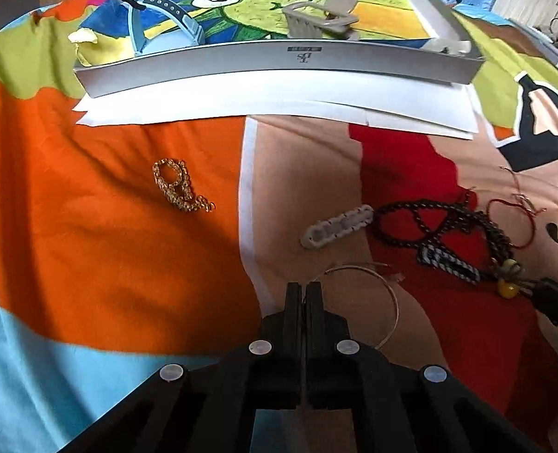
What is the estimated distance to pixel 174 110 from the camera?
18.0 centimetres

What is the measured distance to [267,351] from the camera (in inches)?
3.01

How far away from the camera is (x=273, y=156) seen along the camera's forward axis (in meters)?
0.18

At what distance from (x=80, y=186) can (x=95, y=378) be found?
0.10 metres

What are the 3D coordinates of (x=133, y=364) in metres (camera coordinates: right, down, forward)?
(-0.058, 0.054, 0.092)

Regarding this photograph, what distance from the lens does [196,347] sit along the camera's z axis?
0.337 ft

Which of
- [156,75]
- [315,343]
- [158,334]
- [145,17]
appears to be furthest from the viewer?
[145,17]

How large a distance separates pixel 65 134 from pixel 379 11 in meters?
0.32

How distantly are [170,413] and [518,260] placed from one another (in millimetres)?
264

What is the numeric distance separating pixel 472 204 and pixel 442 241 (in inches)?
1.95

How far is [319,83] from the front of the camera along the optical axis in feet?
0.63

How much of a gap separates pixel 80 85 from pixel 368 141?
10.10 inches

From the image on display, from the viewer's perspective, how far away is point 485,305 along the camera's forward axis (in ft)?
0.44

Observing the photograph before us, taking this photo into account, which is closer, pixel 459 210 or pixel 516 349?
pixel 516 349

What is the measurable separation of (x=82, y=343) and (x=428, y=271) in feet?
0.67

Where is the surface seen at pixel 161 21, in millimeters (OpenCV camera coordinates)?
(-124, -204, 214)

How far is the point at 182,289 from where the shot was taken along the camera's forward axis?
0.381ft

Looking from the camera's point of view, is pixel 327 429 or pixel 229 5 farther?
pixel 229 5

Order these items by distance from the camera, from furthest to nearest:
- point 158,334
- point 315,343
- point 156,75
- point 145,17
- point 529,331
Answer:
point 145,17, point 156,75, point 529,331, point 158,334, point 315,343

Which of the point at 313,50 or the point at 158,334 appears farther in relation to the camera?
the point at 313,50

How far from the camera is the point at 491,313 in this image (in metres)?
0.13

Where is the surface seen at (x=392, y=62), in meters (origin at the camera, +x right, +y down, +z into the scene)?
(0.085, -0.126, 0.178)

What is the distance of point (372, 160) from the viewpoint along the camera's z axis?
0.632 ft
